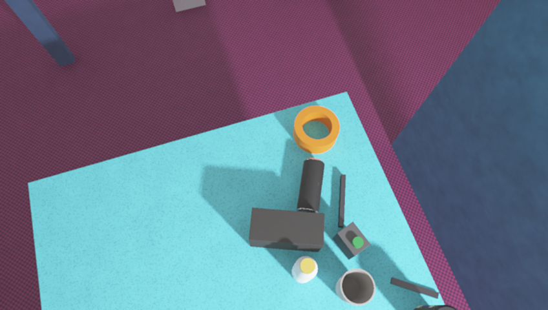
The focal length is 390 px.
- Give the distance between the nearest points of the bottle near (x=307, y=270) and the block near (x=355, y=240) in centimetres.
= 8.1
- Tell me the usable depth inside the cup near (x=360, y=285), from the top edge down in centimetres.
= 10.0
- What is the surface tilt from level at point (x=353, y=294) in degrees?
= 1
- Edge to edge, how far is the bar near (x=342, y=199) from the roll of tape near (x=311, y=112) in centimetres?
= 7.5
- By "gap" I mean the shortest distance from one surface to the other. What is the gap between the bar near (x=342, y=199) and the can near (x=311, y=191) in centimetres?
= 4.5
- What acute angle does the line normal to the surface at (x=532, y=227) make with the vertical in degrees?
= 90
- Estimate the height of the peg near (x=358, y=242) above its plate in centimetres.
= 1.2
